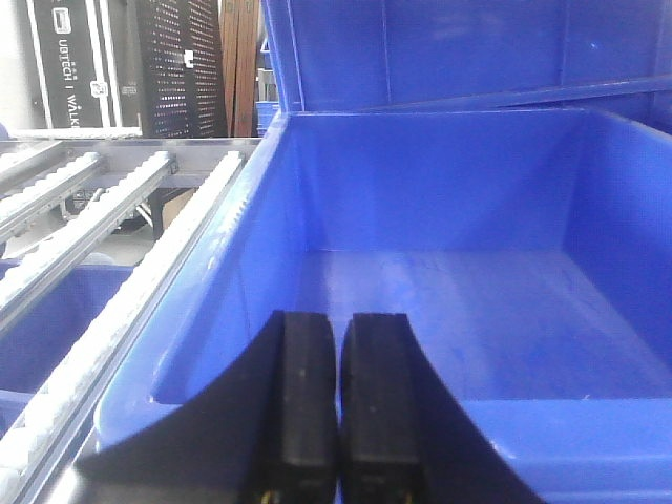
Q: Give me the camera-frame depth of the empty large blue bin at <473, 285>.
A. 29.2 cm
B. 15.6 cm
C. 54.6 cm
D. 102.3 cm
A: C
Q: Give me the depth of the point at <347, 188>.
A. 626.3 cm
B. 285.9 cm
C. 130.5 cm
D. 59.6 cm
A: D
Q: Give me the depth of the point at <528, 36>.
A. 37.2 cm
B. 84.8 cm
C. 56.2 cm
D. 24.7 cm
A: C
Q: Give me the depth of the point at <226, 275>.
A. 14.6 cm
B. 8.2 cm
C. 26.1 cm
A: C
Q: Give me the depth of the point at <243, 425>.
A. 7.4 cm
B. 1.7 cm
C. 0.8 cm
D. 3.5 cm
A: A
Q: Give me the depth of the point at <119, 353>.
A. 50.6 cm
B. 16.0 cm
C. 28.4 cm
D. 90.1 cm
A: A
